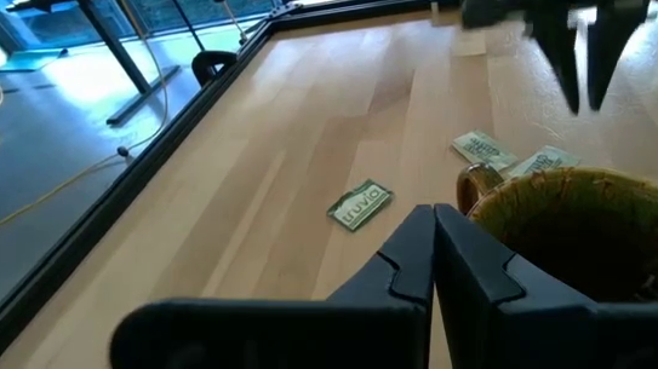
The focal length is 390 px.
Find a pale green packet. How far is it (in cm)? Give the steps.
Pixel: (361, 203)
Edges: (338, 222), (381, 186)
Span in pixels = √((381 - 338)² + (222 - 186)²) = 56 px
True span ≈ 5.2 cm
Distance = focal length · true span / span in pixels = 390 · 5.2 / 56 = 36.2 cm
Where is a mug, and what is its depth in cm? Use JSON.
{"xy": [606, 230], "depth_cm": 18.1}
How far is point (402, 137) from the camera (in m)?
0.422
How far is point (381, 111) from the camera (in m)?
0.470
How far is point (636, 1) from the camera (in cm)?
27.0
